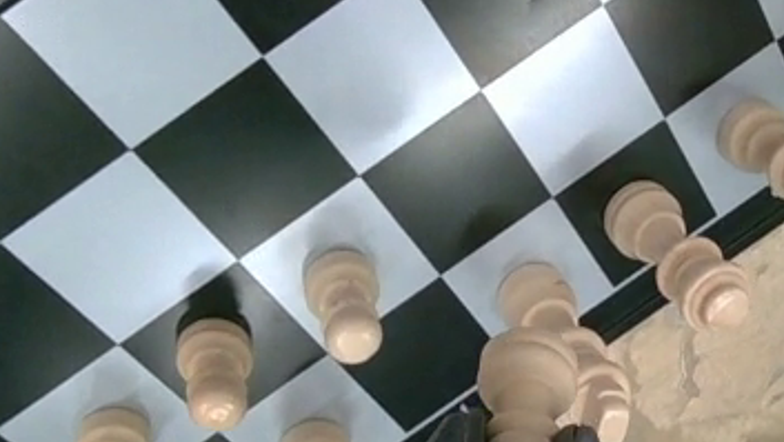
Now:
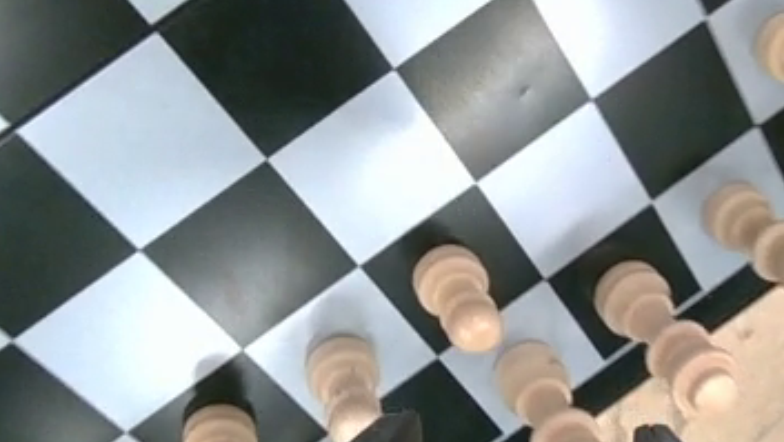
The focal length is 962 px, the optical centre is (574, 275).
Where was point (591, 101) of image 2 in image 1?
[603, 6]
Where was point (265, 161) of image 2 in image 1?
[261, 58]
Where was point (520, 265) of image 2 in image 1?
[527, 181]
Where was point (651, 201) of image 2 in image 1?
[664, 117]
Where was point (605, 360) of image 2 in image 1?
[614, 286]
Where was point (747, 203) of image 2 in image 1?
[764, 120]
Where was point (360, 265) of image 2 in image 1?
[360, 174]
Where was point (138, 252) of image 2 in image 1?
[129, 151]
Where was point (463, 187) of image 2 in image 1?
[467, 95]
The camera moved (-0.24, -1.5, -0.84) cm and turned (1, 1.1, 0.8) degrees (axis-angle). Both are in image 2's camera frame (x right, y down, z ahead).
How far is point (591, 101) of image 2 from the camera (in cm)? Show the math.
Match in image 1: (603, 6)
Lens distortion: small
Without the rotation = (603, 6) rotated by (-1, -1.1, -0.8) degrees = (581, 24)
Disparity in y = 24 − 101 = -77 px
Pixels from centre = 24 − 275 = -251 px
Depth = (focal length × move down − pixels from centre × move ahead) / disparity = (962 × (-1.5) − (-251) × (-0.84)) / (-77) = (-1443 − 210.84) / (-77) = -1653.84 / (-77) = 21.5 cm
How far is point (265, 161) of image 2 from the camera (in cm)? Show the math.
Match in image 1: (261, 58)
Lens distortion: small
Without the rotation = (261, 58) rotated by (-1, -1.1, -0.8) degrees = (239, 79)
Disparity in y = 79 − 161 = -82 px
Pixels from centre = 79 − 275 = -196 px
Depth = (focal length × move down − pixels from centre × move ahead) / disparity = (962 × (-1.5) − (-196) × (-0.84)) / (-82) = (-1443 − 164.64) / (-82) = -1607.64 / (-82) = 19.6 cm
